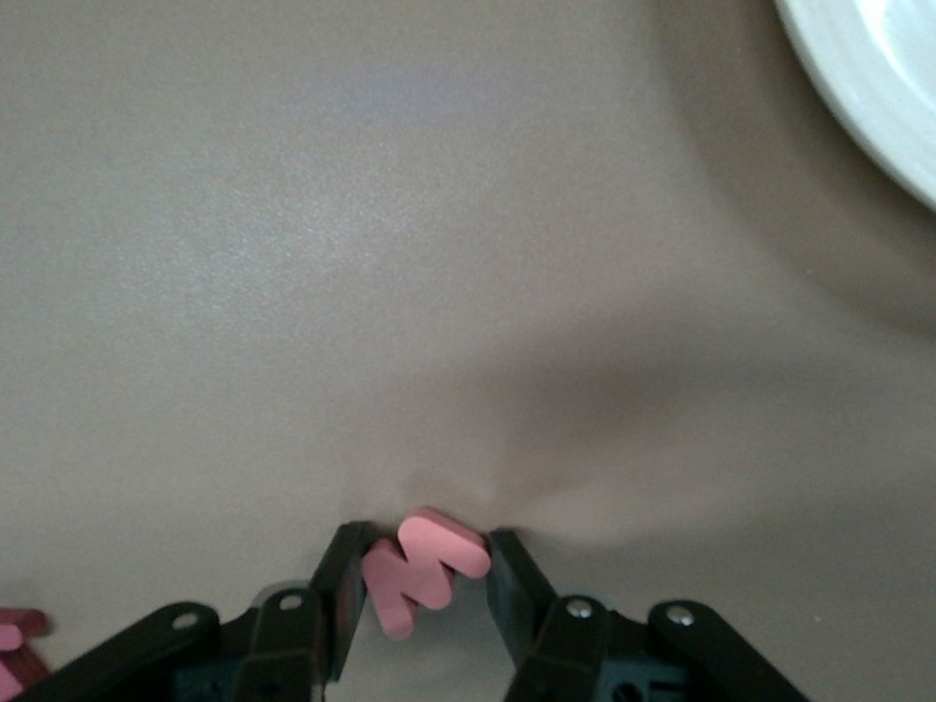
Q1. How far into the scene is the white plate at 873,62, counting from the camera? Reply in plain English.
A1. The distance between the lens and the white plate at 873,62 is 126 millimetres.

